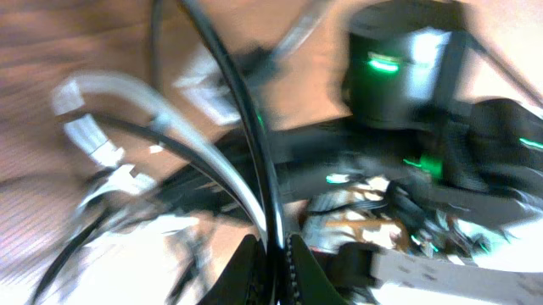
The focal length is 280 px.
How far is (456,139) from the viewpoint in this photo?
0.555 feet

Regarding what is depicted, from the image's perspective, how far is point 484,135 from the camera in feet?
0.558

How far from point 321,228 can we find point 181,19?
1.417 feet

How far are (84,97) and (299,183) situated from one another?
0.730ft

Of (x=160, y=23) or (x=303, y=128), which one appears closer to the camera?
(x=303, y=128)

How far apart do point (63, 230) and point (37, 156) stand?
0.067 metres

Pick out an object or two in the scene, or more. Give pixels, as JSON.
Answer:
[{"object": "black cable", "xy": [252, 120]}, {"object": "white cable", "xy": [152, 107]}]

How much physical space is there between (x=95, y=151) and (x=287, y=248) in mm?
252

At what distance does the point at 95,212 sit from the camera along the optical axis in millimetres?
257

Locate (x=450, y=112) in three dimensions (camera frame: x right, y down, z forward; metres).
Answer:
(0.102, -0.024, 0.158)

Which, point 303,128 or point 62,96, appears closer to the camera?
point 303,128

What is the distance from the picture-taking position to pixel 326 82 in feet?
2.388

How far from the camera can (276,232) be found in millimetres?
84

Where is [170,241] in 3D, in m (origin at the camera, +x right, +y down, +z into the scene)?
(-0.119, 0.102, 0.317)

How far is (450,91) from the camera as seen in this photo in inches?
5.85

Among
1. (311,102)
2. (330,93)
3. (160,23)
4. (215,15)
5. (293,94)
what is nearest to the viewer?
(160,23)

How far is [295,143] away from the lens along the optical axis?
0.626 feet

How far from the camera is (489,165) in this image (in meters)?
0.158
